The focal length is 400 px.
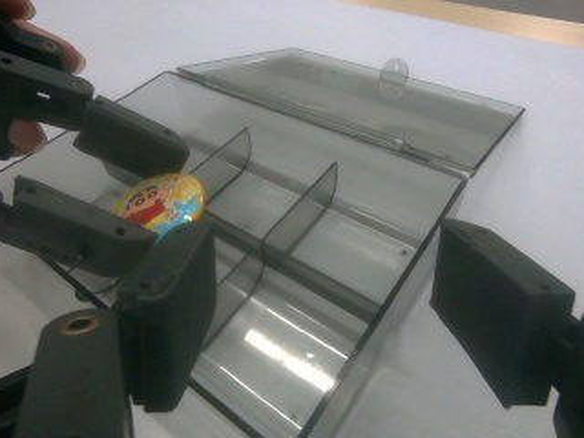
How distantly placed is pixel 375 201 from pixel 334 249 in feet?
0.108

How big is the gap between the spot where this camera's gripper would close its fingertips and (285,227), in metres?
0.066

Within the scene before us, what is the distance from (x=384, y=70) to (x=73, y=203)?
24.8cm

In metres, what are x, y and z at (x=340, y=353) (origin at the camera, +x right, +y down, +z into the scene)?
(0.019, 0.054, 0.158)

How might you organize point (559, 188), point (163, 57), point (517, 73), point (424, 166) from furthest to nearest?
point (163, 57)
point (517, 73)
point (559, 188)
point (424, 166)

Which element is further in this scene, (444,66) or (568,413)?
(444,66)

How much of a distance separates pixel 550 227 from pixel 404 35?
217mm

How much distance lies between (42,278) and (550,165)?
278 millimetres

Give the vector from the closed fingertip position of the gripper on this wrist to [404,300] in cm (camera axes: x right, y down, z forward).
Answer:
(3.5, 2.5, 4.1)

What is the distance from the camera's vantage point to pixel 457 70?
0.294 meters

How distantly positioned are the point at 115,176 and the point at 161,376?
0.600 feet

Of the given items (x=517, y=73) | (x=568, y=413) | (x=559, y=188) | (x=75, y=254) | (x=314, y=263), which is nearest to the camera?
(x=568, y=413)

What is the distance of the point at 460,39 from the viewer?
32.5 cm

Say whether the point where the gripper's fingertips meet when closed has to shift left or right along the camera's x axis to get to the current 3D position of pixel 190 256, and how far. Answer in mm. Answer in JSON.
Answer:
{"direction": "left", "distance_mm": 28}

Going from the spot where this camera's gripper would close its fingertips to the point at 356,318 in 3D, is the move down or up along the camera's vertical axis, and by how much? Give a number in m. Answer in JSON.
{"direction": "down", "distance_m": 0.035}

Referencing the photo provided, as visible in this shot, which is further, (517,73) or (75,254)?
(517,73)

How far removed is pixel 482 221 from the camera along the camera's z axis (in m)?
0.199

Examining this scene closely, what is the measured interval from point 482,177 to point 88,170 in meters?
0.218

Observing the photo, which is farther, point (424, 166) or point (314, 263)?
point (314, 263)

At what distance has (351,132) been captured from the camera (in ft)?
0.591

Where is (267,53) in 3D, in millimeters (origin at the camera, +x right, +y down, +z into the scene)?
(-21, -139, 334)

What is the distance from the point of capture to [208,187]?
21.6 cm

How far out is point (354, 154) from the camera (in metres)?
0.187

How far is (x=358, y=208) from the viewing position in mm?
207

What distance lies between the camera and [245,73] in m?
0.312

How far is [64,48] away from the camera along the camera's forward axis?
16.0cm

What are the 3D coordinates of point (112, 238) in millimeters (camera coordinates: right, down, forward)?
(-55, 6, 121)
